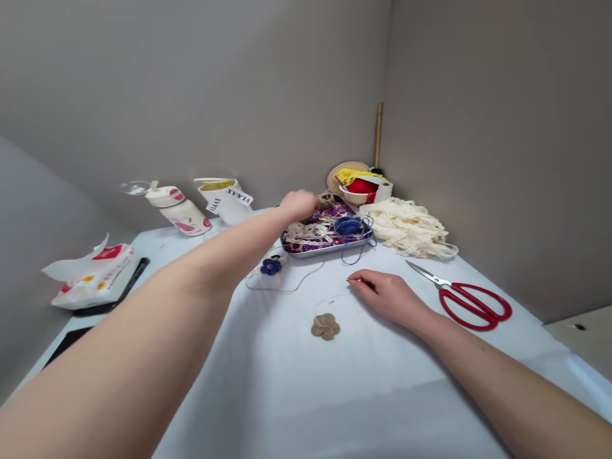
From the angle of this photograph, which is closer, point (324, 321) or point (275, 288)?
point (324, 321)

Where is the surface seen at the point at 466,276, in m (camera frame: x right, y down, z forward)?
(0.291, 0.114, 0.351)

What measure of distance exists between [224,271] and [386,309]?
0.747ft

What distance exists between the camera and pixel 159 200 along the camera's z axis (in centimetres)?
48.0

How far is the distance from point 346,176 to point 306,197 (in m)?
0.209

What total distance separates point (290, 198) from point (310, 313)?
0.295 m

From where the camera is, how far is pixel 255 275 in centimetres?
42.6

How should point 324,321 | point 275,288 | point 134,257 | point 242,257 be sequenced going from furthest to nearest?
1. point 134,257
2. point 275,288
3. point 324,321
4. point 242,257

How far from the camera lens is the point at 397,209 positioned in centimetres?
43.9

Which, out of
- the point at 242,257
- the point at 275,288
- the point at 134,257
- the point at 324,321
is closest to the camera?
the point at 242,257

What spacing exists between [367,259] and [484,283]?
20.1cm

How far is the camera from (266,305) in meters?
0.362

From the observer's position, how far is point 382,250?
431mm

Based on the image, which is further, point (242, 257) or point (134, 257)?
point (134, 257)

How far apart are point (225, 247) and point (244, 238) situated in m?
0.036

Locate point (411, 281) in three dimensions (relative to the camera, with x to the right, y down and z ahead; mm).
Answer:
(196, 129, 364)

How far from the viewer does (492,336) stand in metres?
0.269

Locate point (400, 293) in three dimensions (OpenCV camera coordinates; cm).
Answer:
(13.2, 11.9, 27.4)

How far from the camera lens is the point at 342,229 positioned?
1.442ft

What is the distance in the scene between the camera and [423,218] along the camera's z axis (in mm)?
395

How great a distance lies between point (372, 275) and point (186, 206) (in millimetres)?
498

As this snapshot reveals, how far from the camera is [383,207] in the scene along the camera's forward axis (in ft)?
1.520
